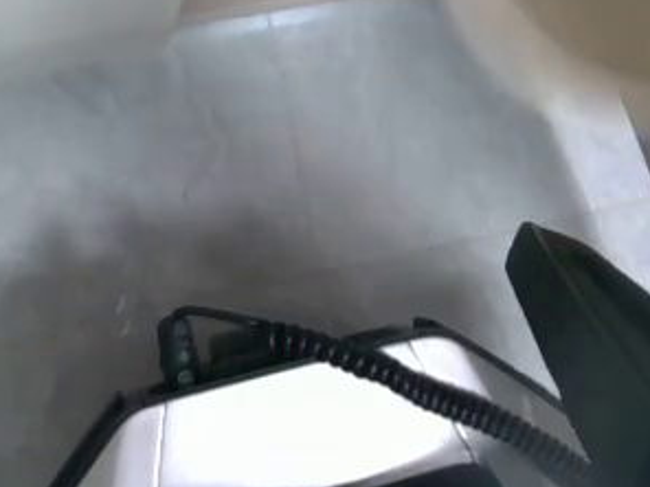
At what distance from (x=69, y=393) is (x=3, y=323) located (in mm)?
93

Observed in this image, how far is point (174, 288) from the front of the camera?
69.6cm

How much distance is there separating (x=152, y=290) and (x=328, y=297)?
180mm

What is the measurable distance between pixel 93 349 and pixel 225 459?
0.846ft

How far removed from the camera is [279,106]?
74.0 cm

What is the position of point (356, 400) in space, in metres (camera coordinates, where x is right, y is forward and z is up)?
(0.019, 0.489, -0.106)

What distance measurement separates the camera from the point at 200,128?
0.71m

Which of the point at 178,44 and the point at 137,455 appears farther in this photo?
the point at 178,44

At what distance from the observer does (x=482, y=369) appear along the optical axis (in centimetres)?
52.4

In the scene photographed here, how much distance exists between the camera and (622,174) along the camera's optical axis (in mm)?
860

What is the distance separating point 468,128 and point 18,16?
1.661 feet

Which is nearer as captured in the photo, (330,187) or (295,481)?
(295,481)

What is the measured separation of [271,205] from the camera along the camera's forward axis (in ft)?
2.40

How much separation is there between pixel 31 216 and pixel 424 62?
0.44 meters

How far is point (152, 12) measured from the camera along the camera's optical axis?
1.633 ft

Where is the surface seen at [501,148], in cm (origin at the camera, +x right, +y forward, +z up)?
(18.2, 81.6, 10.1)

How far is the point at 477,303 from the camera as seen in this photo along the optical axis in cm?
79.7

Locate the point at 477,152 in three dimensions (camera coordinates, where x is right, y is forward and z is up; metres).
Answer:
(0.155, 0.807, 0.096)

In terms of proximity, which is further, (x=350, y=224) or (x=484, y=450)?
(x=350, y=224)

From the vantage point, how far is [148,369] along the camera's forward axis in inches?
26.90

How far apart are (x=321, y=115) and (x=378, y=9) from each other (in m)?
0.13
